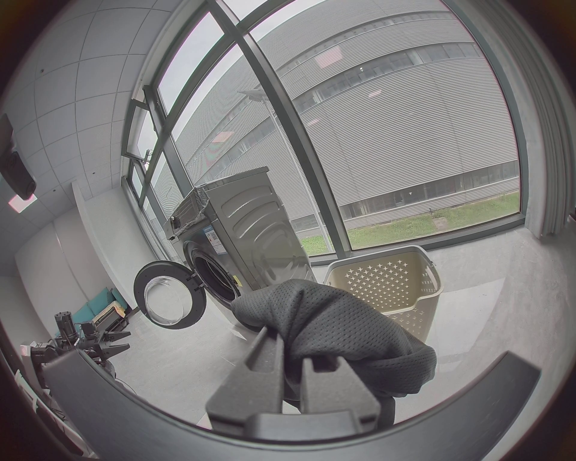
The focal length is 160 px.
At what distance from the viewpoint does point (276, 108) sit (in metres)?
0.776

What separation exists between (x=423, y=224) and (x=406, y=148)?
0.500m

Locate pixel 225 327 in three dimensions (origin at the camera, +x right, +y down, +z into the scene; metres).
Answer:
(-0.480, 0.734, 1.012)

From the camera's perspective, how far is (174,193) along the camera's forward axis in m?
1.931

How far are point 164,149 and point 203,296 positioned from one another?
71.00 inches

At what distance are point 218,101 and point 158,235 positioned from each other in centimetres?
358.7

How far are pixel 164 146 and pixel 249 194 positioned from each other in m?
1.812

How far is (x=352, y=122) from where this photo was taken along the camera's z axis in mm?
755

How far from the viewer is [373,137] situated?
2.457 feet

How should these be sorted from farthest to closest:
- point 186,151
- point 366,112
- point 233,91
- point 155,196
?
point 155,196 → point 186,151 → point 233,91 → point 366,112

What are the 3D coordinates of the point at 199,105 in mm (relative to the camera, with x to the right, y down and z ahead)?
(-877, -1218, 1131)

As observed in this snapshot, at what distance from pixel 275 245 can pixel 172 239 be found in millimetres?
596

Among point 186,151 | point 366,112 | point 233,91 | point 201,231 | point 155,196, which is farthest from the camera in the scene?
point 155,196

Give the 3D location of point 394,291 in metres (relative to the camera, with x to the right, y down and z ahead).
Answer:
(0.455, 0.262, 0.564)

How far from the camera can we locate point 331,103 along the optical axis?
0.748m

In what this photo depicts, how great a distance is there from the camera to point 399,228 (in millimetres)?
922

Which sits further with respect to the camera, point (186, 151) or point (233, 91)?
point (186, 151)

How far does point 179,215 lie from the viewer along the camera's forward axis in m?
0.552

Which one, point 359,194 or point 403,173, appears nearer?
point 403,173

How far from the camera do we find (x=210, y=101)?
1064 mm

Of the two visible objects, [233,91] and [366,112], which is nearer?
[366,112]

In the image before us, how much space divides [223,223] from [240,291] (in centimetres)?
30.6

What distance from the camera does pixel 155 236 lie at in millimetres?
3177
